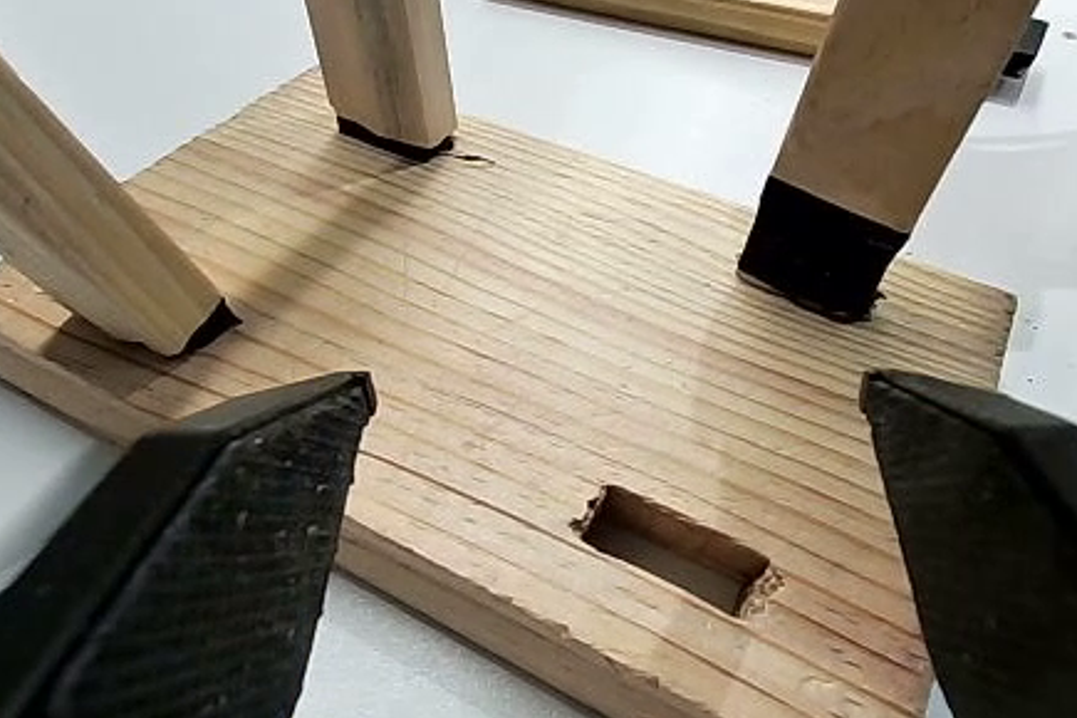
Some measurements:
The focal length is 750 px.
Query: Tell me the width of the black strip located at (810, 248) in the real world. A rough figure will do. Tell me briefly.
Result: The black strip located at (810, 248) is approximately 4 cm in width.
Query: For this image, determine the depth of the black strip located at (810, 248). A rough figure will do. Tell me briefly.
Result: The z-distance from the camera to the black strip located at (810, 248) is 19 cm.
